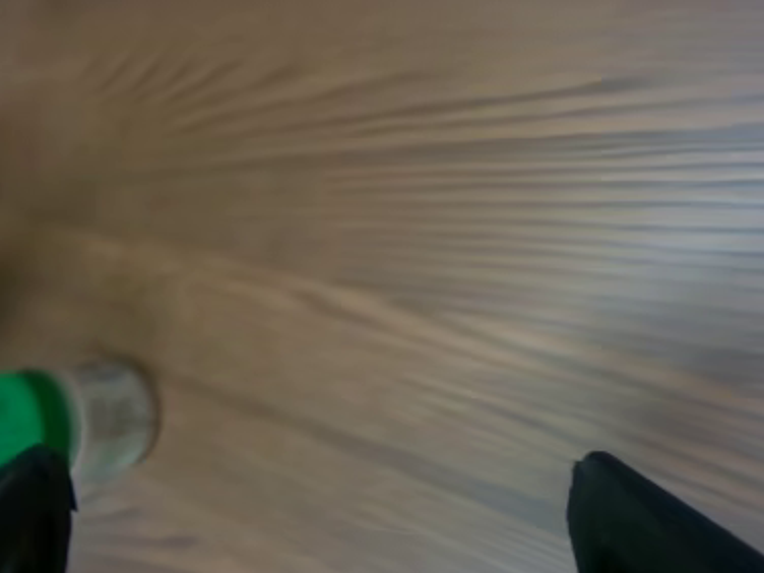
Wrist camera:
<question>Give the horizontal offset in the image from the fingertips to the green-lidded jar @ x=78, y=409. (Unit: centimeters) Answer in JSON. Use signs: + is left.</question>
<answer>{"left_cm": 14.2}</answer>
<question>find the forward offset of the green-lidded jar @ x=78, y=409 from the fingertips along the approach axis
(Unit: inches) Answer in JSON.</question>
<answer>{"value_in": 8.5}</answer>
